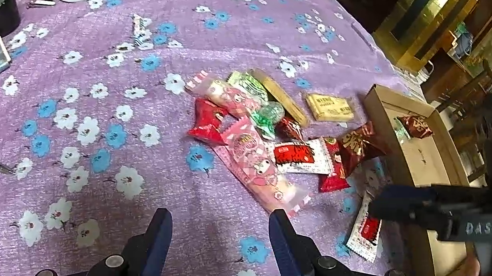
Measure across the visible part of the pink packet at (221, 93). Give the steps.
Real size ≈ 6.9 cm
Endpoints: (192, 78), (253, 110)
Size in the image = √((253 − 192)² + (110 − 78)²) = 69 px
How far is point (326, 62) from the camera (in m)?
0.359
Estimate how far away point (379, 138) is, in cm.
24.8
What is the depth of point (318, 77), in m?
0.327
